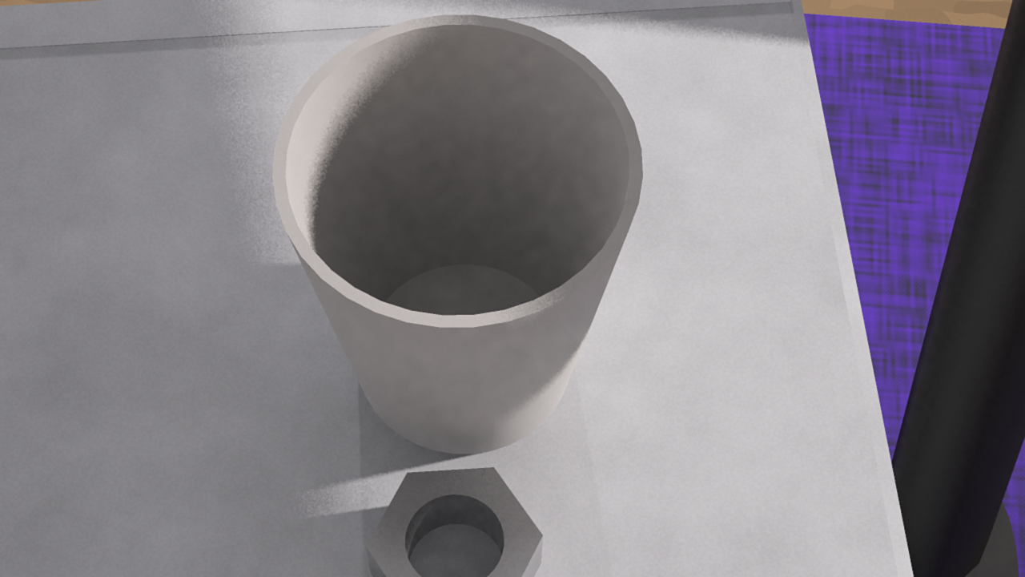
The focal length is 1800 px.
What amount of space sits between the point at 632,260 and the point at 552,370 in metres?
0.078

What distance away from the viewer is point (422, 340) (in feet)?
1.318

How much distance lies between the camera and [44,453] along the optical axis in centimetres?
48.3

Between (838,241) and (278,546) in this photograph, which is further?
(838,241)

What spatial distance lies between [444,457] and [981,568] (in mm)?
371

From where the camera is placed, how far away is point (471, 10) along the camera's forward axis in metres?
0.554

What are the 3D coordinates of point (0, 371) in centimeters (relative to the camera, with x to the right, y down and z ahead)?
(-14.1, 2.3, 49.4)

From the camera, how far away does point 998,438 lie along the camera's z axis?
2.265ft

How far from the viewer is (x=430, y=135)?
0.461 m

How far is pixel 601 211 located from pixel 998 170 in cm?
20.5

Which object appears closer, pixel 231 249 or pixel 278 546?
pixel 278 546

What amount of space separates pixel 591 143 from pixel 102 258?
15.7 centimetres

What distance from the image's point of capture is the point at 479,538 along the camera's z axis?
1.549ft

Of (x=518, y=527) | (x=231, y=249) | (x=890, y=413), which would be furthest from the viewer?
(x=890, y=413)

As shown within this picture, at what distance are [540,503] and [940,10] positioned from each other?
1835mm

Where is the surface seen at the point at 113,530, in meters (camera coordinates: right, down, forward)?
(-0.105, 0.063, 0.472)

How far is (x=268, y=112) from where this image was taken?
1.759 ft

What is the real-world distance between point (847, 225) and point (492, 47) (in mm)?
707

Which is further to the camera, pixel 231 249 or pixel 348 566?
pixel 231 249

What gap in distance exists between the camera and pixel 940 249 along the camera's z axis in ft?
3.616

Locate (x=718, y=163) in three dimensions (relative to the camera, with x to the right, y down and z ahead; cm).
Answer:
(6.1, -3.7, 52.9)

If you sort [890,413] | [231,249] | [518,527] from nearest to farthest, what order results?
1. [518,527]
2. [231,249]
3. [890,413]

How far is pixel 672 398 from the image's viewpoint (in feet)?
1.614
